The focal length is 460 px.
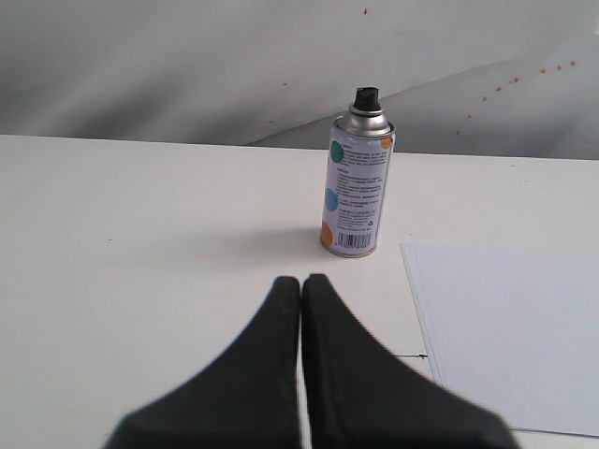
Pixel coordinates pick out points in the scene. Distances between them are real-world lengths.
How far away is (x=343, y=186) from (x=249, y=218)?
0.16 m

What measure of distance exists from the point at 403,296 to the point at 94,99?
1.939 feet

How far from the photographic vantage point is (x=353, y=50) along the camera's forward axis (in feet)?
2.32

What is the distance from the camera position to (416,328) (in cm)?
38.0

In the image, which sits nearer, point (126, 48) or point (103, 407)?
point (103, 407)

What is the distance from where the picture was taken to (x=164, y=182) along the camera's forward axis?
22.76 inches

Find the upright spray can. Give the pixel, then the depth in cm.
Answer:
(357,182), 38.5 cm

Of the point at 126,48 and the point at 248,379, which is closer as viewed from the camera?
the point at 248,379

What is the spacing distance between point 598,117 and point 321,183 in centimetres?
52.0

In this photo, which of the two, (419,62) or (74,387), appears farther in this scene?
(419,62)

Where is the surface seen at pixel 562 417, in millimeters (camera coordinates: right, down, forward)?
(179, 145, 315)

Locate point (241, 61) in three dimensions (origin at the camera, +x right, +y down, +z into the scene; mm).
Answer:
(-87, -221, 714)

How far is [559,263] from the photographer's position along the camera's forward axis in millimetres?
471

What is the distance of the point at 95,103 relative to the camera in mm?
749

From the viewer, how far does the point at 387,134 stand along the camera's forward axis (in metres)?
0.38

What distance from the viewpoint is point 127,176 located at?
58.8 centimetres

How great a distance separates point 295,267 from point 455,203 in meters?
0.24

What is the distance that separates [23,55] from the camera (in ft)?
2.32
